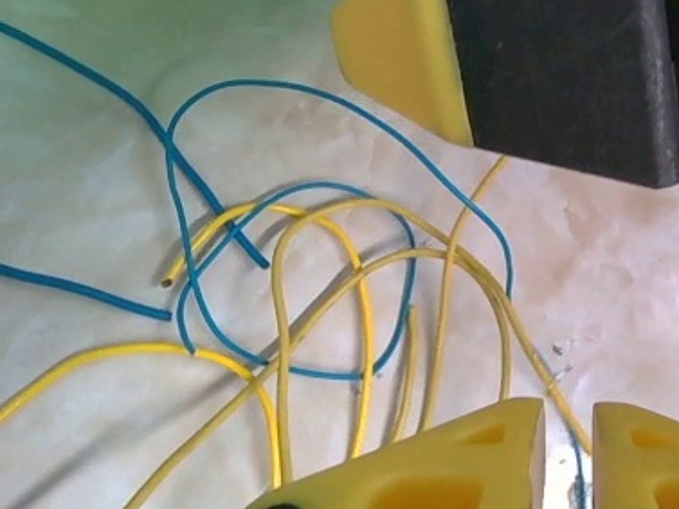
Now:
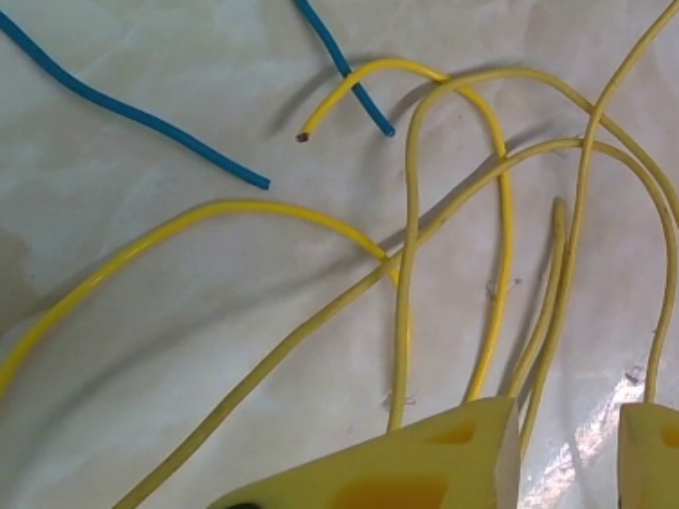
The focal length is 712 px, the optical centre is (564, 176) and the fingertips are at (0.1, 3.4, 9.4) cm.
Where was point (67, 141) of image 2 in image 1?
out of view
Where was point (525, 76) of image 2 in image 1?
[373, 203]
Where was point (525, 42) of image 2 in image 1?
[371, 166]
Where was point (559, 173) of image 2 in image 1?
[411, 276]
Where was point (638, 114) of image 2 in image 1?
[478, 217]
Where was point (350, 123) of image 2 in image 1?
[218, 256]
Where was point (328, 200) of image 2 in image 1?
[201, 325]
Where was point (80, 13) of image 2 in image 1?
out of view
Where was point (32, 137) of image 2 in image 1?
out of view
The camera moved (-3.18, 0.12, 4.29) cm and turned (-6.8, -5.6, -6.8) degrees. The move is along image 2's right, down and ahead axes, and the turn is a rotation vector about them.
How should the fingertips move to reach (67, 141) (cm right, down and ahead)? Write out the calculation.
Same point in image 1: out of view, so can't triangulate
Depth by eye ≈ 17.1 cm
Right of the camera ≈ -12.1 cm
Down from the camera ≈ -0.9 cm
Offset = (right, down, depth) - fingertips = (-12.1, -0.9, 17.1) - (0.1, 3.4, 9.4) = (-12.2, -4.3, 7.7) cm
Between the fingers? no
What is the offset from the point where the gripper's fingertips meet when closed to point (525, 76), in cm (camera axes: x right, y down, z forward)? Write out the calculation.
Same point in image 1: (373, 203)
Lens distortion: small
With the camera's turn undone = (373, 203) rotated by (6.8, 5.6, 6.8) degrees = (448, 100)
Shift in x = 448 - 525 = -77 px
Pixels from centre = 448 - 564 = -116 px
Depth = (focal length × move right - pixels from centre × move ahead) / shift = (712 × (-3.18) - (-116) × 4.29) / (-77) = (-2264.16 - (-497.64)) / (-77) = -1766.52 / (-77) = 22.9 cm
Right of the camera = (x - centre x) × depth / focal length = (525 - 564) × 22.9 / 712 = -1.3 cm
Down from the camera = (y - centre y) × depth / focal length = (76 - 176) × 22.9 / 712 = -3.2 cm
Offset = (right, down, depth) - fingertips = (-1.3, -3.2, 22.9) - (0.1, 3.4, 9.4) = (-1.4, -6.6, 13.5) cm
Between the fingers? no
